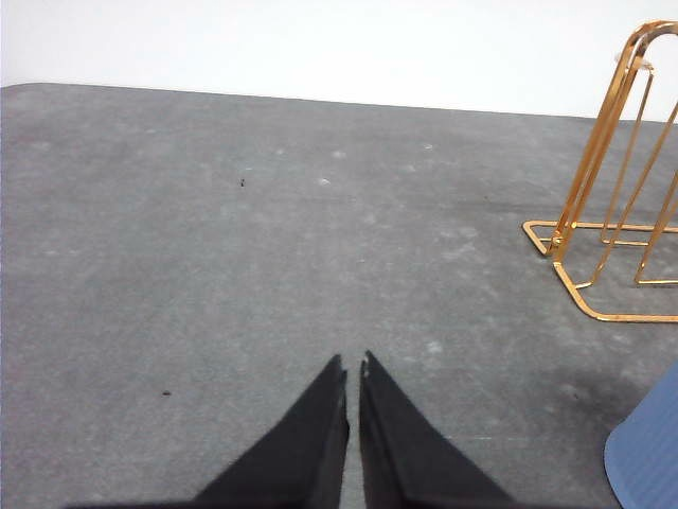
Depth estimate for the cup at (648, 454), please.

Approximately 0.209m.

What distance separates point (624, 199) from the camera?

Approximately 0.491m.

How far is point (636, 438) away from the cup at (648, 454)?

Approximately 0.010m.

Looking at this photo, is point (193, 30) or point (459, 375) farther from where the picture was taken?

Point (193, 30).

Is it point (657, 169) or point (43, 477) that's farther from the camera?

Point (657, 169).

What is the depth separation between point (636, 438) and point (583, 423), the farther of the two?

Approximately 0.035m.

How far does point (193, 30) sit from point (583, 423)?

Approximately 0.638m.

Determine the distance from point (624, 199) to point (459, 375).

Approximately 0.330m.

